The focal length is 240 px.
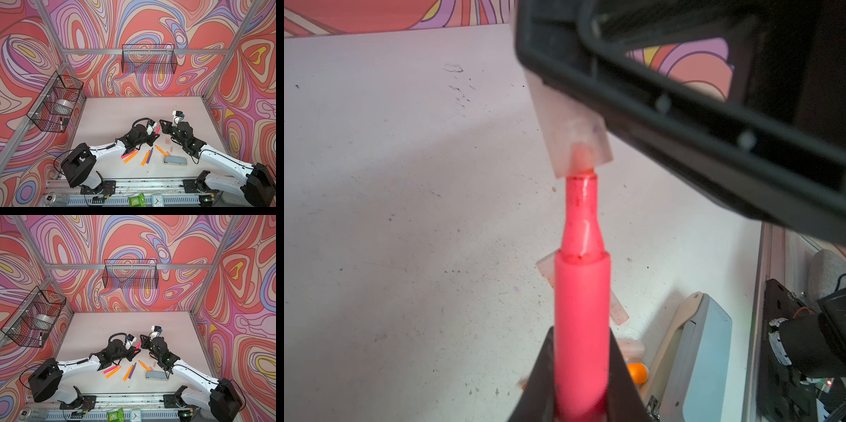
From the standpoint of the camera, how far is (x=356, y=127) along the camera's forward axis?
0.952ft

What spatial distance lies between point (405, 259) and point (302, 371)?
0.089 m

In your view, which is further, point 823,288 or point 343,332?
point 823,288

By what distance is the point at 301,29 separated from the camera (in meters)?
0.362

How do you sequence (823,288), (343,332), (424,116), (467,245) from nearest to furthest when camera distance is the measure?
(343,332) → (467,245) → (424,116) → (823,288)

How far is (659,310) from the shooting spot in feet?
0.929

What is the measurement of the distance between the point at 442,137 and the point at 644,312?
1.085ft

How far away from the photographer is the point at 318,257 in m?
0.212

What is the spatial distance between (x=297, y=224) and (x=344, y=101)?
166 millimetres

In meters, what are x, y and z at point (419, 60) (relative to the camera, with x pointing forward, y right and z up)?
(0.391, -0.234, 0.228)

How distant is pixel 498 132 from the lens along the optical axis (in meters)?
0.360

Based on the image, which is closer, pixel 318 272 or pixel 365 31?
pixel 318 272

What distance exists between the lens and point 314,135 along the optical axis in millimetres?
270

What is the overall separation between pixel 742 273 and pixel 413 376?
0.437 meters

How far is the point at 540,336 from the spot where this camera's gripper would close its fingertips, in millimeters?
152

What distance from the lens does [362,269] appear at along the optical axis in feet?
0.713

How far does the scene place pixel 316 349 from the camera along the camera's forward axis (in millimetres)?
183

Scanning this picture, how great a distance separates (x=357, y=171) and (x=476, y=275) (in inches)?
6.56

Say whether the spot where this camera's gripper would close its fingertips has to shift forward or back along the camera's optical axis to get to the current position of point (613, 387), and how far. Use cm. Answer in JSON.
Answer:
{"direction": "back", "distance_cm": 2.7}

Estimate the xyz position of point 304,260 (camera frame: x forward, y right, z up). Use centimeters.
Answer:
(20.9, -21.5, -3.8)

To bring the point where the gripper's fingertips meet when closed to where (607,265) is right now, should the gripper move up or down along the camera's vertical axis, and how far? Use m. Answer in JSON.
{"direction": "up", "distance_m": 0.036}

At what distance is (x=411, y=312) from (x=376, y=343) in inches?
1.09

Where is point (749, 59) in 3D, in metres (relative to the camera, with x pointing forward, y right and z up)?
(0.062, 0.052, 0.040)

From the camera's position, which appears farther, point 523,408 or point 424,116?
point 424,116

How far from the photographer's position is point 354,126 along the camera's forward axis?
0.290m

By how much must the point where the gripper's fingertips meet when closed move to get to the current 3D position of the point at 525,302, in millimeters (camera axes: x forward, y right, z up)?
(147, -44, -37)

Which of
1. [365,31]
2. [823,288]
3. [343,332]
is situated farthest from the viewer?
[365,31]
